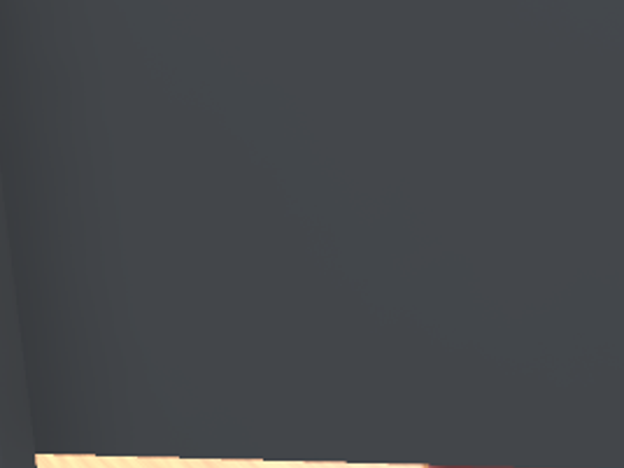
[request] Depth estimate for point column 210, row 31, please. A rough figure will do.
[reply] about 670mm
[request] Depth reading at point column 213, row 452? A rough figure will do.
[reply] about 716mm
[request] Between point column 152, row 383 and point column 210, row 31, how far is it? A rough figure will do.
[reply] about 117mm
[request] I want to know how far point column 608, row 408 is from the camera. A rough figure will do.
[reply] about 677mm
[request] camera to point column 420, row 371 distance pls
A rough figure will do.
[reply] about 689mm
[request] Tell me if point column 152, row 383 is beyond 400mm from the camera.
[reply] yes
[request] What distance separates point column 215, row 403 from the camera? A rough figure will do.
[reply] about 711mm
